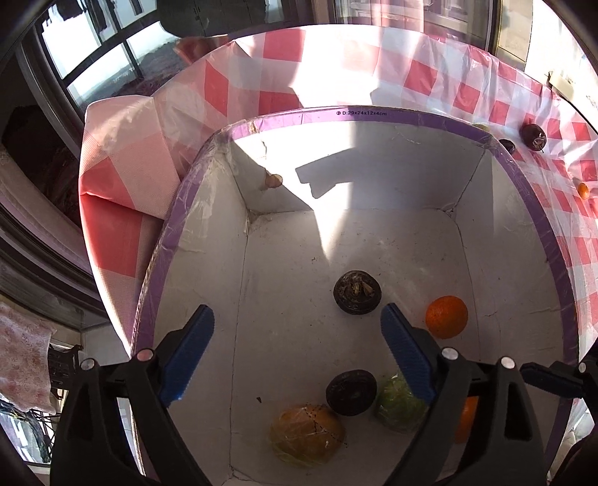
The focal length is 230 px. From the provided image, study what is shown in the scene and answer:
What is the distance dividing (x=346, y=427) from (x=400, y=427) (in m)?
0.049

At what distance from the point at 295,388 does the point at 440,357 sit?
0.144 metres

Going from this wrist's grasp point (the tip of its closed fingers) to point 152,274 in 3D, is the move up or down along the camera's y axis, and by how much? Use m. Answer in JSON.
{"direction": "up", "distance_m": 0.019}

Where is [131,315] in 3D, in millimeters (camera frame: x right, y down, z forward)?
(-90, 38, 97)

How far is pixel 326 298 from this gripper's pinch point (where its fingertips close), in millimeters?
82

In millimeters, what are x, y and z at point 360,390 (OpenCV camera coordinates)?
(47, 109, 145)

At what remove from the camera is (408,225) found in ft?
0.747

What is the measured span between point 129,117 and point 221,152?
83 mm

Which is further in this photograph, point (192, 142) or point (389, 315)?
point (192, 142)

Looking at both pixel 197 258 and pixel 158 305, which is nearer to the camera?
pixel 158 305

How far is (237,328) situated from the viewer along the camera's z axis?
0.203 m

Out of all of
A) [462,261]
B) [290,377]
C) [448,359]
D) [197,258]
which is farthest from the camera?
[462,261]

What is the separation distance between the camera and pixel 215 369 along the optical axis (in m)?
0.159

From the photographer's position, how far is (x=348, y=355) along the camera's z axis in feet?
0.590

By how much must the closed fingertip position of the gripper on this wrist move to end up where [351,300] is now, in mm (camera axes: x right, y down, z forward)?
(44, 10, 52)

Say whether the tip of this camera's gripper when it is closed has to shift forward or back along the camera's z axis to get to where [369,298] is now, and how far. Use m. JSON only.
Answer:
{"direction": "forward", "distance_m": 0.051}

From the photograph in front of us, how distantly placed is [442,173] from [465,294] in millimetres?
123

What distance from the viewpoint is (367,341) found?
0.600 feet

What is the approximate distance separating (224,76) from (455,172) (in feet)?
0.909

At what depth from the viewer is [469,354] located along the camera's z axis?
15.6 centimetres

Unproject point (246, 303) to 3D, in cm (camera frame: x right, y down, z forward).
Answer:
(-5.0, 5.5, 21.4)

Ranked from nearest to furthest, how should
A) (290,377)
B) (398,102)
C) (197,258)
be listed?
(197,258)
(290,377)
(398,102)

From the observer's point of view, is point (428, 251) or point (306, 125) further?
point (428, 251)

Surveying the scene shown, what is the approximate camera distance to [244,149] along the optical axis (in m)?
0.177

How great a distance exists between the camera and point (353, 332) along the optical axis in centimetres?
18.8

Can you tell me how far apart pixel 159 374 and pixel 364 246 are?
0.673 feet

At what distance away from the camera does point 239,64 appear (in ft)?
0.758
